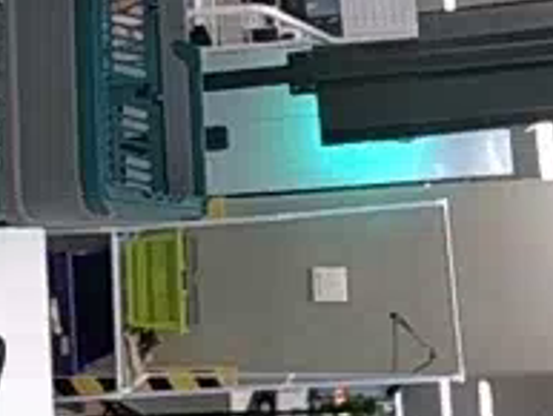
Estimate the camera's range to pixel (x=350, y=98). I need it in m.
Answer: Somewhere near 1.653 metres.
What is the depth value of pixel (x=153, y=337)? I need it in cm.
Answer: It's 220.3 centimetres away.
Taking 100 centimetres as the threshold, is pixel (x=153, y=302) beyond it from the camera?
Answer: Yes
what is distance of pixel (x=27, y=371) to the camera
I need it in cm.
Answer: I'd say 75.7 centimetres.
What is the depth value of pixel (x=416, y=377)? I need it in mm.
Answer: It's 2120 millimetres away.
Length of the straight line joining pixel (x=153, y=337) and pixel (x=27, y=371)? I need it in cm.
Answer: That's roughly 147.4 centimetres.
